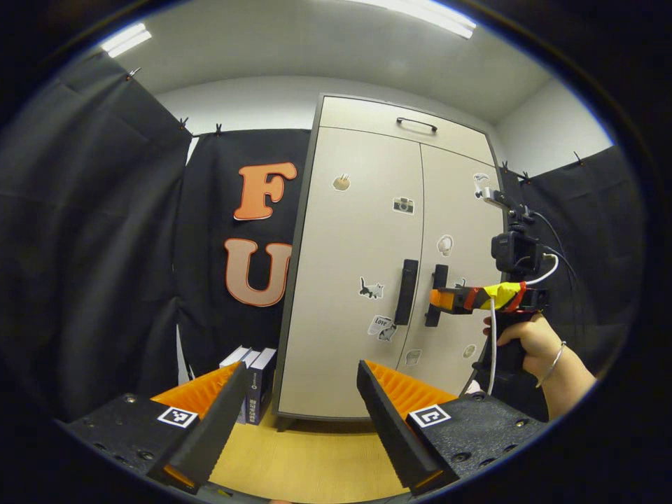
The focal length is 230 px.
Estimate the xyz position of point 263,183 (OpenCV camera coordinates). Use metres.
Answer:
(-0.317, -0.355, 0.923)

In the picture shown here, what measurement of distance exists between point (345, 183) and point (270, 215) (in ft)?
1.779

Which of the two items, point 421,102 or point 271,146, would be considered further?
point 421,102

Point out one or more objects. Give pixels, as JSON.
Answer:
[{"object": "wood-grain floor", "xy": [306, 462]}]

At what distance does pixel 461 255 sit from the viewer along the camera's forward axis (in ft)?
1.520

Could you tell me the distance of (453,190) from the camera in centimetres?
47.8

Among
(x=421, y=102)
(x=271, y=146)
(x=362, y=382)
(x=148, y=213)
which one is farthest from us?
(x=421, y=102)

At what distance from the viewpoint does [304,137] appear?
962mm

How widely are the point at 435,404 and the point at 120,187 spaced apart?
0.956 metres

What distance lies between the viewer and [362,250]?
0.449m

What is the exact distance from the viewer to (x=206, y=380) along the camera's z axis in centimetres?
9.9

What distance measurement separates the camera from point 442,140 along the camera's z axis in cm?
49.5

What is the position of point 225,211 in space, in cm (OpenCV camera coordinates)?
(-49.7, -21.2, 91.0)

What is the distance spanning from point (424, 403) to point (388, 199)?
1.449ft

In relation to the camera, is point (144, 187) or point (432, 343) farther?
point (144, 187)

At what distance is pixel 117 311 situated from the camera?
1.544 ft

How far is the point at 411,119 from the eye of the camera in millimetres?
495

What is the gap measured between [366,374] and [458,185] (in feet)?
1.751
